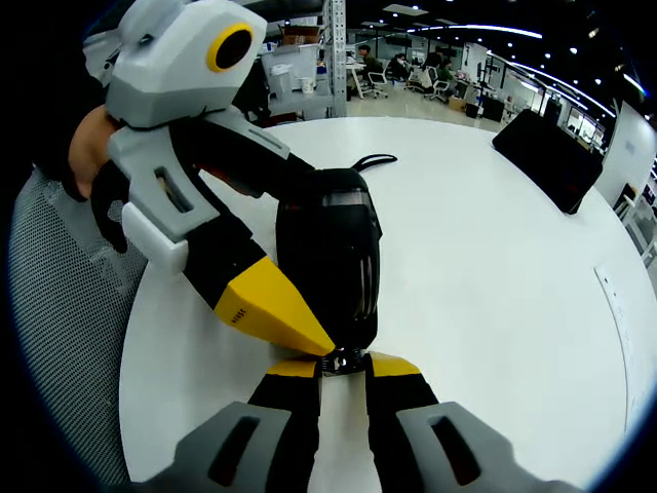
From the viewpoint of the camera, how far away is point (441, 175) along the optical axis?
0.799 feet

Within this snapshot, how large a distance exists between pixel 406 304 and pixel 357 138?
0.28 meters

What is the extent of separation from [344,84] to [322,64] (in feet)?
3.59

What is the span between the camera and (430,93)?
3539mm

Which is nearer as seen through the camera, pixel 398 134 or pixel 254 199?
pixel 254 199

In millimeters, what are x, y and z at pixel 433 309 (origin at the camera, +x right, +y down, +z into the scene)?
(68, 40, 137)

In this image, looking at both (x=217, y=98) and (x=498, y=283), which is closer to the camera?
(x=217, y=98)

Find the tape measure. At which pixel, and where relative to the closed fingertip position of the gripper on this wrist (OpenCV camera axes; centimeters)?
(330, 247), offset (-0.6, -6.4, -4.4)

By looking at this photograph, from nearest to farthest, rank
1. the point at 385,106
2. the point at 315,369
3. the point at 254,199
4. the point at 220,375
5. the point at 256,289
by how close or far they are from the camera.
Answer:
the point at 256,289, the point at 315,369, the point at 220,375, the point at 254,199, the point at 385,106

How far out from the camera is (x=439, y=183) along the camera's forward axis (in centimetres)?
23.2

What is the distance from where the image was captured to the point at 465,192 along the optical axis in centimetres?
22.1

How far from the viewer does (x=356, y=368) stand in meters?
0.10

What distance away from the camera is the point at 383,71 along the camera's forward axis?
9.928 feet

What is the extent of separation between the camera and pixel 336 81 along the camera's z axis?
679 mm

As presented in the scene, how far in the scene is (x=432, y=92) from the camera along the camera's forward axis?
349.4cm

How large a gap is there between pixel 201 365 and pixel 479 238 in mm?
256

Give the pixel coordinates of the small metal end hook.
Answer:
(344, 357)

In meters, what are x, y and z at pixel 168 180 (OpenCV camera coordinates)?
(-0.067, -0.029, 0.065)

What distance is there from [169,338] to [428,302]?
0.20m
